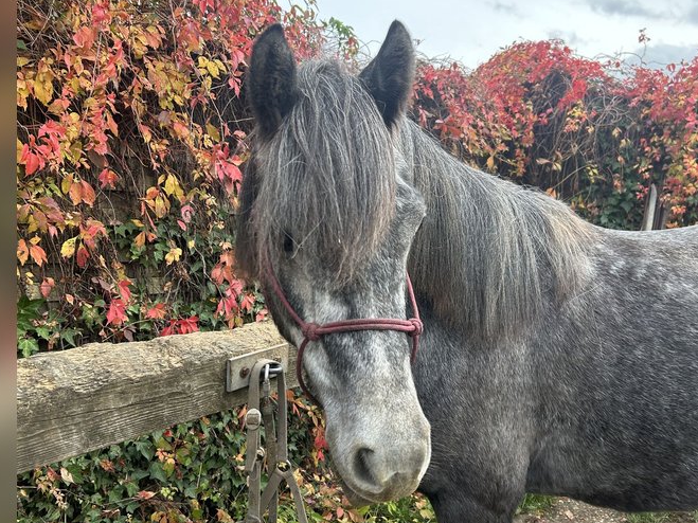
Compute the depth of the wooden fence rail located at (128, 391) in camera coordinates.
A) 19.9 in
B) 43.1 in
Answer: B
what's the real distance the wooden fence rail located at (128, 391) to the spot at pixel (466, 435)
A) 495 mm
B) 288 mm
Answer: A
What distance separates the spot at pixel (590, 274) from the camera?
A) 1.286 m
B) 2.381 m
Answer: A
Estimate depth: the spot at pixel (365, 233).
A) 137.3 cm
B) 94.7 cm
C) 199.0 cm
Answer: B
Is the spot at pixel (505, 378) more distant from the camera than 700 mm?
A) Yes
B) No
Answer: A
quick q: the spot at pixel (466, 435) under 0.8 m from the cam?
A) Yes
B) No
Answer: B
